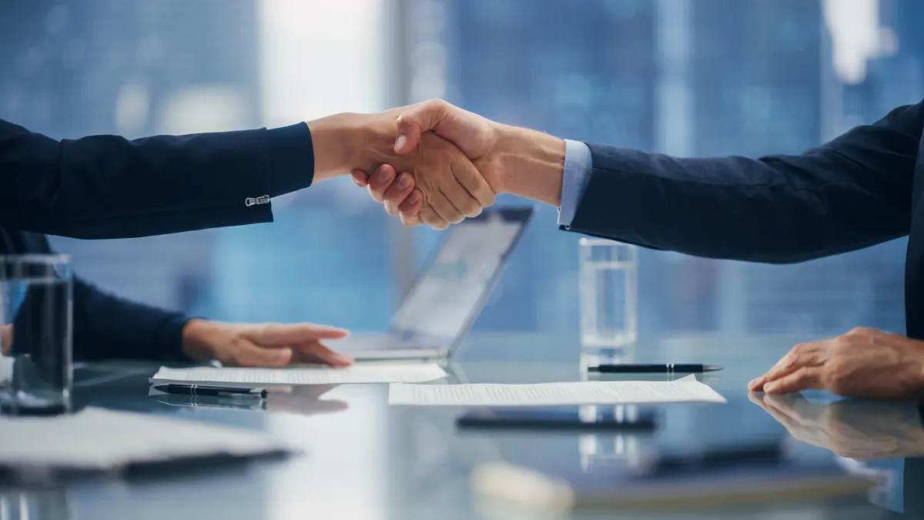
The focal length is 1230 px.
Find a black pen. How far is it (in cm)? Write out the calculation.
Location: (653, 368)
Edges: (587, 368), (721, 368)
Size in the image = 721 − 587 = 134 px
True size ≈ 12.9 cm
Distance from the camera = focal length × true size ÷ size in the image = 1230 × 12.9 ÷ 134 = 118.4 cm
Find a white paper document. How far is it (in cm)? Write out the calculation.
Location: (557, 392)
Edges: (388, 395), (724, 398)
Size in the image = √((724 − 388)² + (398 − 395)²) = 336 px
True size ≈ 28.7 cm
Distance from the camera = focal length × true size ÷ size in the image = 1230 × 28.7 ÷ 336 = 105.1 cm
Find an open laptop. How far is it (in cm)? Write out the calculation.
Location: (446, 290)
Edges: (382, 359), (526, 207)
Size in the image = √((526 − 382)² + (359 − 207)²) = 209 px
True size ≈ 24.1 cm
Distance from the camera = focal length × true size ÷ size in the image = 1230 × 24.1 ÷ 209 = 141.8 cm
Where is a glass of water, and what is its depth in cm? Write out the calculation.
Location: (608, 297)
Edges: (604, 361), (607, 239)
Size in the image = √((607 − 604)² + (361 − 239)²) = 122 px
True size ≈ 14.0 cm
Distance from the camera = focal length × true size ÷ size in the image = 1230 × 14.0 ÷ 122 = 141.1 cm
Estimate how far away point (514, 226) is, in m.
1.435
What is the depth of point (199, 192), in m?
1.234
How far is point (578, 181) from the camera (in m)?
1.327
